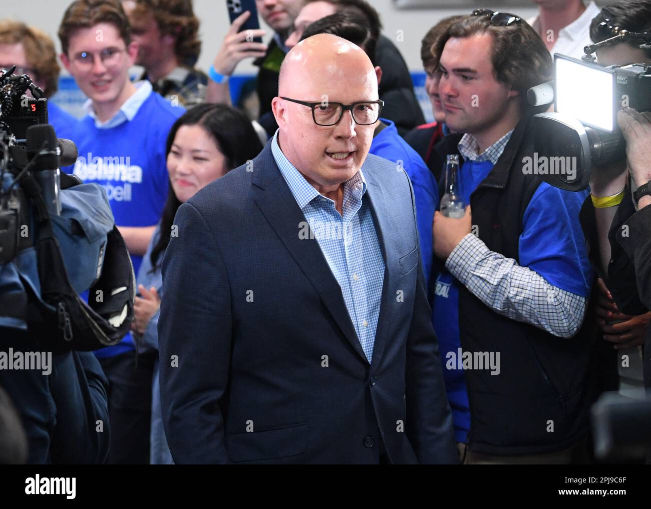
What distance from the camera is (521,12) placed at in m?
4.46

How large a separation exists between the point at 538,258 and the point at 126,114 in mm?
1699

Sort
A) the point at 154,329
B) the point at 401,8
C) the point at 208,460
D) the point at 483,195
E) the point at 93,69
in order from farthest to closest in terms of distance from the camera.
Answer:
the point at 401,8, the point at 93,69, the point at 154,329, the point at 483,195, the point at 208,460

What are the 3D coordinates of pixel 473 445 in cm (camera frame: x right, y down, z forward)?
(38, 50, 230)

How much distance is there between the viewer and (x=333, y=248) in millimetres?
1972

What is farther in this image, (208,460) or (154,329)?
(154,329)

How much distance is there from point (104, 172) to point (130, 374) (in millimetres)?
750

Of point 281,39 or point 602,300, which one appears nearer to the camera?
point 602,300

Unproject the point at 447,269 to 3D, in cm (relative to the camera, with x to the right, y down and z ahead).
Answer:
(33, 4, 237)

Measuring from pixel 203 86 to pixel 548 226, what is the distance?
1.96 metres

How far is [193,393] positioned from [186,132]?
1.18m

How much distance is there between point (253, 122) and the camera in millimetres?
3199

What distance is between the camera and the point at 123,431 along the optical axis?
290 centimetres

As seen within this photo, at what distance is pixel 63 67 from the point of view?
4879mm

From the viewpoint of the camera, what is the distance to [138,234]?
120 inches

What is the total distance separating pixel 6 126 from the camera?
1.76m

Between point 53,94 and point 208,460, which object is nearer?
point 208,460

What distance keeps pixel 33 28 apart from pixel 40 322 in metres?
2.38

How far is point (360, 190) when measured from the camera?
6.68 feet

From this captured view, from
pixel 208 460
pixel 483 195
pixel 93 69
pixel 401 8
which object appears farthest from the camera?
pixel 401 8

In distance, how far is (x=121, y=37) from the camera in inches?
132

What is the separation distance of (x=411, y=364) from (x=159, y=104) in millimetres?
1685

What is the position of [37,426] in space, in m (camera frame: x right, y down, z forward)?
(-0.55, 0.33, 1.69)
